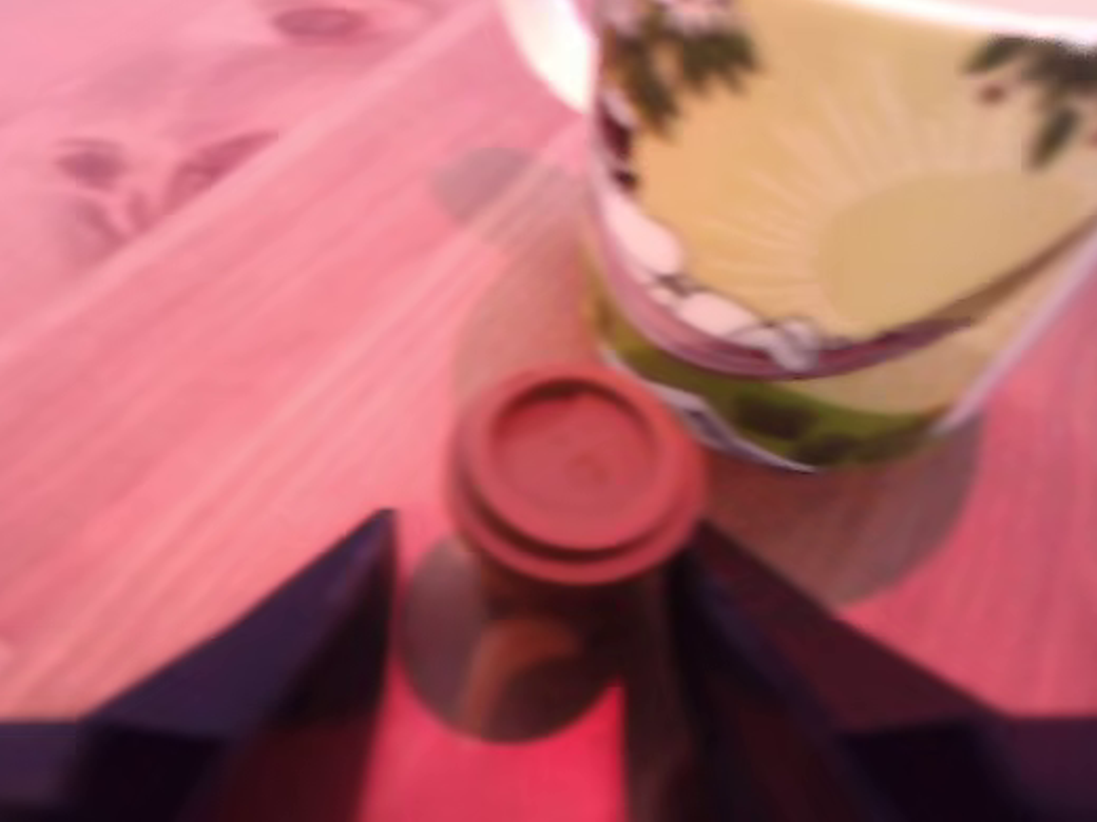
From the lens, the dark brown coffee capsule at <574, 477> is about 11.5 cm away.
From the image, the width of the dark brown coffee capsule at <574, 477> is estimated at 3.1 cm.
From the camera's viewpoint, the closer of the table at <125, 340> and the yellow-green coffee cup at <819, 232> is the yellow-green coffee cup.
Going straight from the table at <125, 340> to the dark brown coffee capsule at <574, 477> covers 8.7 cm.
